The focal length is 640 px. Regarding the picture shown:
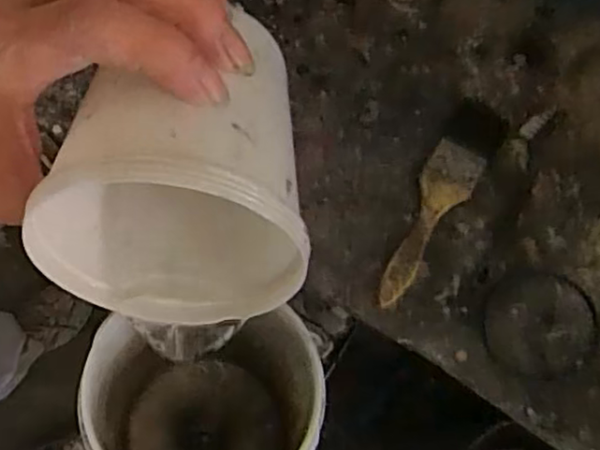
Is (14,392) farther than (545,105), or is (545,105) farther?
(14,392)

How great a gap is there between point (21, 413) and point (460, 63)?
95.2 cm

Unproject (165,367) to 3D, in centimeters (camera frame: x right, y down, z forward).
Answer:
(-7.5, 7.9, 35.1)

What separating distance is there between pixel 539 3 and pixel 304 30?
0.22 metres

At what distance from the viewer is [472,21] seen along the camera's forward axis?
604 mm

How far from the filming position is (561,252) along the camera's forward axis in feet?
1.78

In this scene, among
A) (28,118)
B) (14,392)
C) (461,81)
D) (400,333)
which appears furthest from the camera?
(14,392)

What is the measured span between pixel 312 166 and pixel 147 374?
26.9 cm

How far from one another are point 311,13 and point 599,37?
260mm

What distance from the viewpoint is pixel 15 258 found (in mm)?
1238

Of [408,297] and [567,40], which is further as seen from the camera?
[567,40]

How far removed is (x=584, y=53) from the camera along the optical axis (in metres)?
0.59

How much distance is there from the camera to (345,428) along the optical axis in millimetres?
1200

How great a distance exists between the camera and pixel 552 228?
54.7 cm

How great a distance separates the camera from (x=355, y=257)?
0.53m

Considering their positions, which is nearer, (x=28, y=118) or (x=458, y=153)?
(x=28, y=118)

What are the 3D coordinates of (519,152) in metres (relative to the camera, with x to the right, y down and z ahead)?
(0.189, -0.062, 0.565)

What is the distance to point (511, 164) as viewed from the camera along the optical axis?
0.56 meters

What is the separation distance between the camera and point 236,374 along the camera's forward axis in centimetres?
35.6

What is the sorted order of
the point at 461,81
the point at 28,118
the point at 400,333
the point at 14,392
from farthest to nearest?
1. the point at 14,392
2. the point at 461,81
3. the point at 400,333
4. the point at 28,118

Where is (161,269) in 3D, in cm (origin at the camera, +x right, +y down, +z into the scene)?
(-5.6, 1.8, 25.4)

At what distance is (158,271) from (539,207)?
39.6 cm

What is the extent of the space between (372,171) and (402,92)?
8.4 cm
